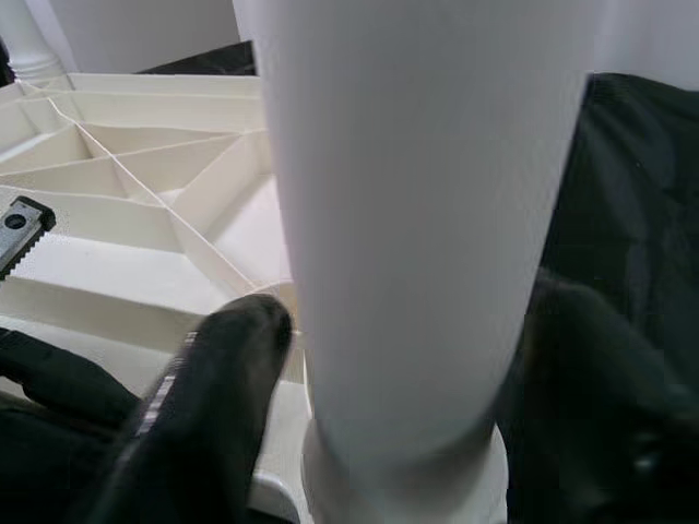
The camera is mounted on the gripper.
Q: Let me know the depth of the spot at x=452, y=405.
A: 2.5 in
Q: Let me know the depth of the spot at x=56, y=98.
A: 16.5 in
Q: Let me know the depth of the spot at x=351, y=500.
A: 2.9 in
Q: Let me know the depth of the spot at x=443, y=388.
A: 2.4 in
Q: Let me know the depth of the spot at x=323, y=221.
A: 2.1 in
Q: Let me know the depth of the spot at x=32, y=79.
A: 16.0 in
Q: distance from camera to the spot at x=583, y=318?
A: 2.7 in
